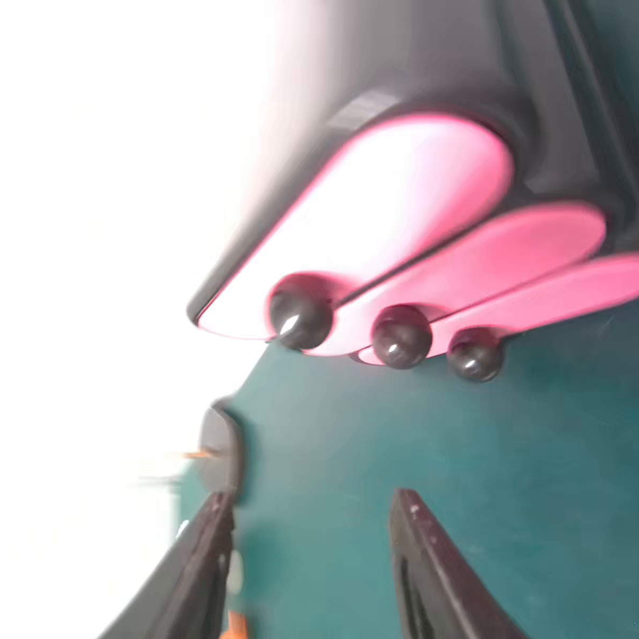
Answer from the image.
Up-down offset from the TCP line to the black ball knob at (400,336), per the wrist camera (cm)? Tell me briefly.
Approximately 0.6 cm up.

How far is the black ball knob at (400,336) displaced sideways from the gripper fingers (cm)? Tell me briefly.
Something like 4.4 cm to the right.

What forward distance along the gripper's axis separates the fingertips from the black ball knob at (400,336) (cm)? Tell me briefly.
Still 7.8 cm.

